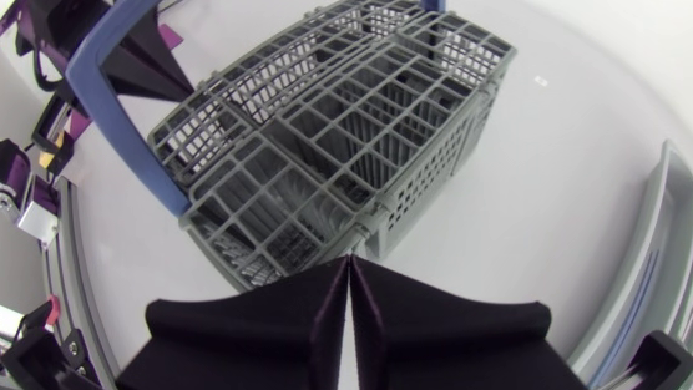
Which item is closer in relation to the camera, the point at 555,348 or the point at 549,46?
the point at 555,348

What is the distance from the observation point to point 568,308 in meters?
0.17

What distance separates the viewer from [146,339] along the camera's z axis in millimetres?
203

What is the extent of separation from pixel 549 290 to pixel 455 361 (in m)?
0.22

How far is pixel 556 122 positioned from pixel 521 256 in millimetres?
179

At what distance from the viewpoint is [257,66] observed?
166mm

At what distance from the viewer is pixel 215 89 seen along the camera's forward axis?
16.3cm

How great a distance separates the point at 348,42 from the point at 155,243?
26.9 cm

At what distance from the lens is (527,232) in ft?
0.69

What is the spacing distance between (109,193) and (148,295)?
0.598 feet

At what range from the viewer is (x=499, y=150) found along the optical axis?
25.3 centimetres

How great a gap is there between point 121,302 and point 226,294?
14.8 centimetres

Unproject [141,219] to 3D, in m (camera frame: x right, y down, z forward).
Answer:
(-0.239, 0.031, 0.267)

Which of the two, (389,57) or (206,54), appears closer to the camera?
(389,57)

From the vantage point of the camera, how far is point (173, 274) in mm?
233

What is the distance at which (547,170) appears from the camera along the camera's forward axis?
0.24m

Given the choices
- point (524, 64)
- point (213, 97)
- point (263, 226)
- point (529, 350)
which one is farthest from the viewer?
point (524, 64)

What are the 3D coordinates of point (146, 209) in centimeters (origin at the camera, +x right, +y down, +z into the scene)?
(-23.4, 1.9, 27.3)

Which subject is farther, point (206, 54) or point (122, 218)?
point (206, 54)

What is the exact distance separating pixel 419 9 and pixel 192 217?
0.690 feet

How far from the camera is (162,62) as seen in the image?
146 mm

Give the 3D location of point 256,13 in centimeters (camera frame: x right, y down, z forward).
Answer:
(-18.3, -36.1, 46.1)

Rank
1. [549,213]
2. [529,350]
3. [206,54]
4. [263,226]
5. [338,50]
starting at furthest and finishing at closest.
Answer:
[206,54]
[549,213]
[338,50]
[263,226]
[529,350]
